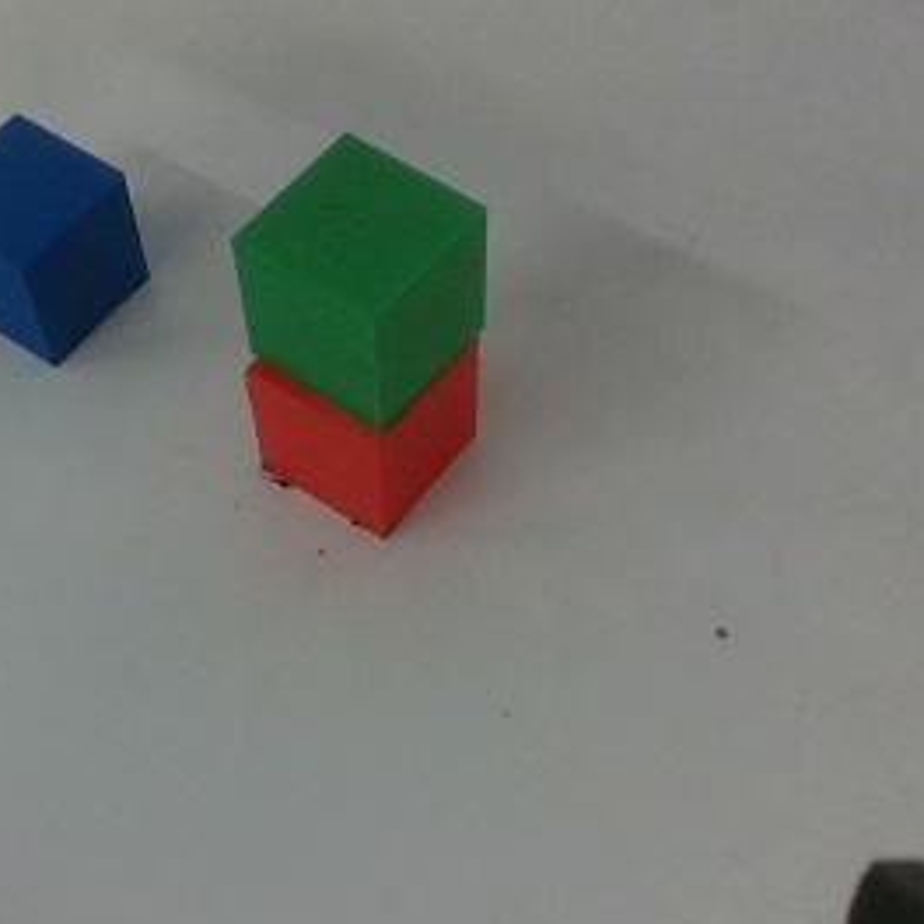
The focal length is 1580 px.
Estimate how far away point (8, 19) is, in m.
0.631
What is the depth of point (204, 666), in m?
0.465
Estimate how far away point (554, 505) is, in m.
0.487
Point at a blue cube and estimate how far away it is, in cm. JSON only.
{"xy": [26, 215], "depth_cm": 50.5}
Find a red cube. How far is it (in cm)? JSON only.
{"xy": [358, 470], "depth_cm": 46.4}
